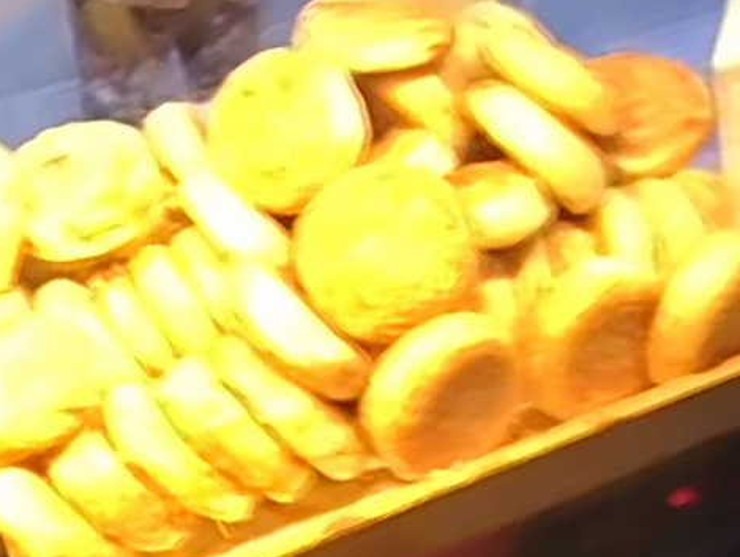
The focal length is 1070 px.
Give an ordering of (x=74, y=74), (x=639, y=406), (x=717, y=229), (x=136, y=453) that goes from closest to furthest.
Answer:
(x=136, y=453), (x=639, y=406), (x=717, y=229), (x=74, y=74)

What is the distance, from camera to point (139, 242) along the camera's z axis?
0.67 meters

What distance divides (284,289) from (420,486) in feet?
0.43

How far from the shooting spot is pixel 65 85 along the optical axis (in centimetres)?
78.8

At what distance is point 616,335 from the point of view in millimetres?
631

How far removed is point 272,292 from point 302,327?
25 millimetres

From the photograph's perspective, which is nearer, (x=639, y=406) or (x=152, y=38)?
(x=639, y=406)

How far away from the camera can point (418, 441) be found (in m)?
0.59

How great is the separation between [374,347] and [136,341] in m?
0.15

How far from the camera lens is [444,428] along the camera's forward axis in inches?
23.49

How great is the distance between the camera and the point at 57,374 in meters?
0.55

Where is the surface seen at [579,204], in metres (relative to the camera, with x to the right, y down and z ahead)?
(0.135, -0.048, 0.714)

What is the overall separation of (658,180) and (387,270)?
0.25m

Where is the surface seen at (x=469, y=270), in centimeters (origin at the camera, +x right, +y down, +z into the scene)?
(5.5, -0.4, 61.3)

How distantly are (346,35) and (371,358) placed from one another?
221 millimetres

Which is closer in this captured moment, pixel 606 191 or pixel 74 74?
pixel 606 191

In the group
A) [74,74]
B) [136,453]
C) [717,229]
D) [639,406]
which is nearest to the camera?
[136,453]

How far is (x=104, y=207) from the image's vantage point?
2.053ft

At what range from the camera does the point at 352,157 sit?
26.24 inches

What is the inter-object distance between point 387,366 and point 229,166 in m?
0.19

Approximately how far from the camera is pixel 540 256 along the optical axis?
0.68m

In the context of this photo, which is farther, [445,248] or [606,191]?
[606,191]

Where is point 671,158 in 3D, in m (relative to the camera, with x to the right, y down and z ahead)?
(0.199, -0.080, 0.742)
